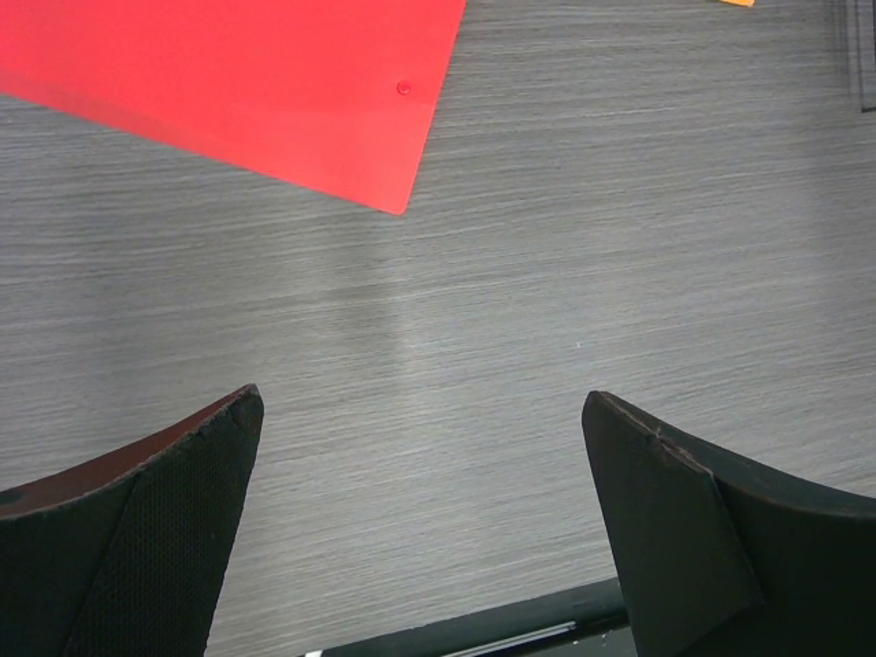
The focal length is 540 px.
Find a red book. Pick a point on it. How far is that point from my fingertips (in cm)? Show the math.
Where the fingertips would meet: pixel (427, 397), depth ~ 14.9 cm
Red book: pixel (233, 69), depth ~ 31.0 cm
Ahead = object depth - fingertip depth = 31.0 - 14.9 = 16.1 cm
Right of the fingertips ~ -11.7 cm
Down from the fingertips ~ -17.1 cm
Straight-line distance = sqrt(ahead**2 + right**2 + down**2) = sqrt(16.1**2 + (-11.7)**2 + (-17.1)**2) = 26.2 cm
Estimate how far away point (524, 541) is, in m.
0.37
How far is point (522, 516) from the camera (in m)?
0.37
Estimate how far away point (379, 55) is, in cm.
31.9
